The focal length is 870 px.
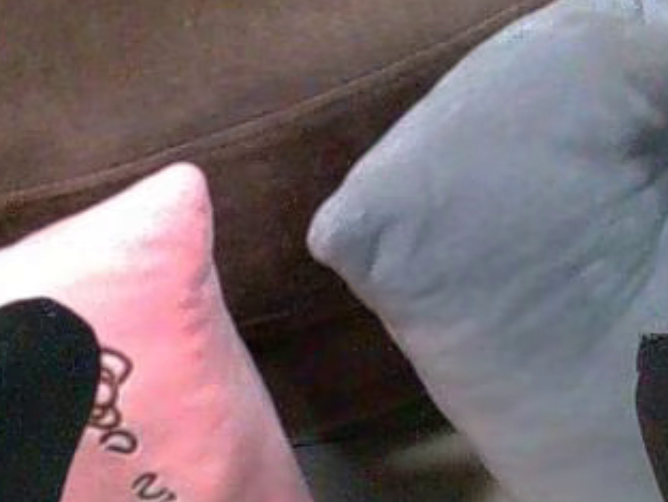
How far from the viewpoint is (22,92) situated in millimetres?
382

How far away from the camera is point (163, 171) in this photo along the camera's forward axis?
34.9 centimetres

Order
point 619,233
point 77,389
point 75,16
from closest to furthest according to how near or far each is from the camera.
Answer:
1. point 77,389
2. point 619,233
3. point 75,16

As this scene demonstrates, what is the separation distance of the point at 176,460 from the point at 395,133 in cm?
16.4

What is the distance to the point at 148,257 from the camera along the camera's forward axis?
1.121 ft

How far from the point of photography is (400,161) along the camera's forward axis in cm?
30.2

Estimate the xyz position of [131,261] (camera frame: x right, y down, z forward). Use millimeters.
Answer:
(-80, 5, 341)

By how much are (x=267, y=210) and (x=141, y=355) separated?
9.8 centimetres

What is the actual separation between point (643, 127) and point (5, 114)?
0.867ft

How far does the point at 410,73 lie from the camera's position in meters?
0.37

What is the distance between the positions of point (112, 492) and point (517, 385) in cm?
17.2

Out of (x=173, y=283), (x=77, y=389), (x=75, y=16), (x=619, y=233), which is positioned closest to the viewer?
(x=77, y=389)

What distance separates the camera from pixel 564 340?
31.5 centimetres

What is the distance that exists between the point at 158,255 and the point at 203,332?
0.04 metres

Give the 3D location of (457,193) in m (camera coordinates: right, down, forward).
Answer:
(0.041, -0.019, 0.295)

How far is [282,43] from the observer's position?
36.8cm

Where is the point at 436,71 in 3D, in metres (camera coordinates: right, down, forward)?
(0.044, -0.076, 0.376)

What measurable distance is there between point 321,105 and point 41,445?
11.98 inches

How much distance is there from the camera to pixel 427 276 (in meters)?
0.30

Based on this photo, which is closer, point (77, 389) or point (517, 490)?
point (77, 389)

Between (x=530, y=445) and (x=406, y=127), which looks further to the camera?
(x=530, y=445)

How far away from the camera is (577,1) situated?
13.05 inches

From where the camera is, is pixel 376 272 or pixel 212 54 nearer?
pixel 376 272
